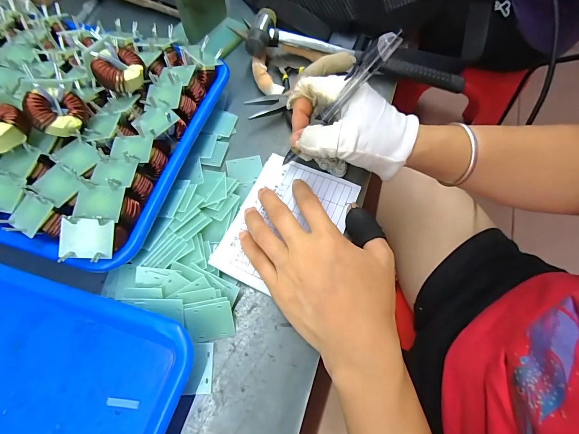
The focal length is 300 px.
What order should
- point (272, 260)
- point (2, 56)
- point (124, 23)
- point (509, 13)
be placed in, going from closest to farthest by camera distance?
point (272, 260)
point (2, 56)
point (124, 23)
point (509, 13)

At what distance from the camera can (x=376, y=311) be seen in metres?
0.210

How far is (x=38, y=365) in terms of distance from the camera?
0.228 metres

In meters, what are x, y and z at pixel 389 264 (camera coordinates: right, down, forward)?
(0.076, 0.037, 0.231)

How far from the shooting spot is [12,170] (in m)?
0.249

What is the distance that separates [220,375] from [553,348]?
9.87 inches

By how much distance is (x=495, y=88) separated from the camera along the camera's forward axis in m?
0.840

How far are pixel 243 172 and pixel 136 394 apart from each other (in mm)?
202

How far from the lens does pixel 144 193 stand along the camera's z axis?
256 millimetres

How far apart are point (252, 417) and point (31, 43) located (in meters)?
0.411

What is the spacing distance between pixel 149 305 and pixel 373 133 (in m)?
0.218

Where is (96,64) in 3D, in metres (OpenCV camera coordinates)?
(-0.165, -0.130, 0.258)

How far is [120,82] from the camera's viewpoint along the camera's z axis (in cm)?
26.4

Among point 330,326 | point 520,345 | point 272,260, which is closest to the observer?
point 330,326

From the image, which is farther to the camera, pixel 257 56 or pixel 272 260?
pixel 257 56

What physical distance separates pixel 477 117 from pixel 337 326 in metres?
0.930

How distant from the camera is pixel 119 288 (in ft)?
0.803

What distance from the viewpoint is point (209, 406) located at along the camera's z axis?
219 millimetres

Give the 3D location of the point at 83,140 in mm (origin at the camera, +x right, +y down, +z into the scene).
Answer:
(-179, -67, 265)

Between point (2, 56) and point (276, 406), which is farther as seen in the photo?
point (2, 56)

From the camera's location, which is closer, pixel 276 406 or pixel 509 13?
pixel 276 406

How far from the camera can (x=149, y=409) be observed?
0.213 m

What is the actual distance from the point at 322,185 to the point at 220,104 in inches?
5.81
